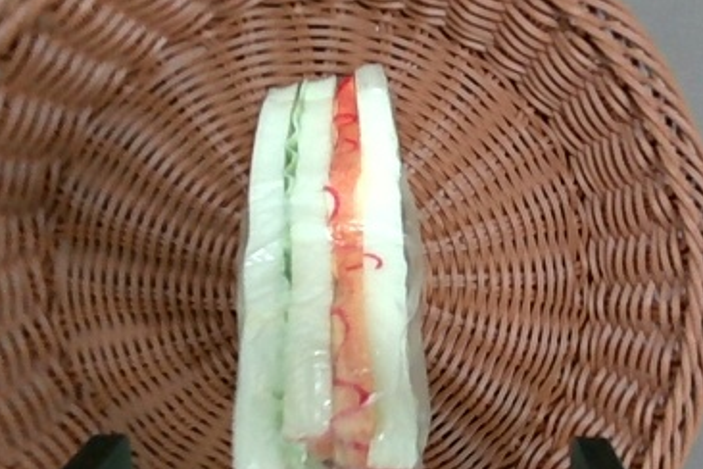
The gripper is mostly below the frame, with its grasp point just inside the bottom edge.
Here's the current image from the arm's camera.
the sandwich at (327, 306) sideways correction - 0.5 inches to the left
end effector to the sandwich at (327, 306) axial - 2.0 inches
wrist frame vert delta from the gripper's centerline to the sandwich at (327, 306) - 0.7 inches up
